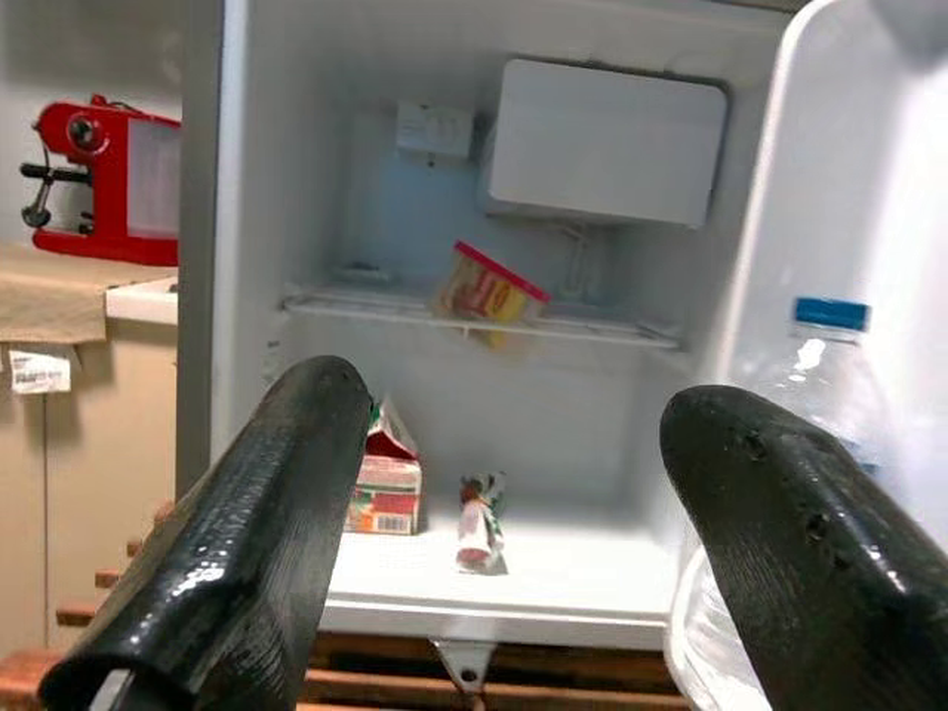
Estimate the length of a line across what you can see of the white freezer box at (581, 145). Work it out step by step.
True size ≈ 17.3 cm
Edges: (491, 133), (717, 164)
Size in the image = √((717 − 491)² + (164 − 133)²) = 228 px
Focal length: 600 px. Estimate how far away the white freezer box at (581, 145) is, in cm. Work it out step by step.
Depth = focal length × true size / size in the image = 600 × 17.3 / 228 = 45.5 cm
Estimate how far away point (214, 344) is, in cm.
37.4
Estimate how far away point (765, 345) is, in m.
0.292
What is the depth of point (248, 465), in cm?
6.6
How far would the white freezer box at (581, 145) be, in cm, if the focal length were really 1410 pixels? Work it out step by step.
Depth = focal length × true size / size in the image = 1410 × 17.3 / 228 = 107.0 cm
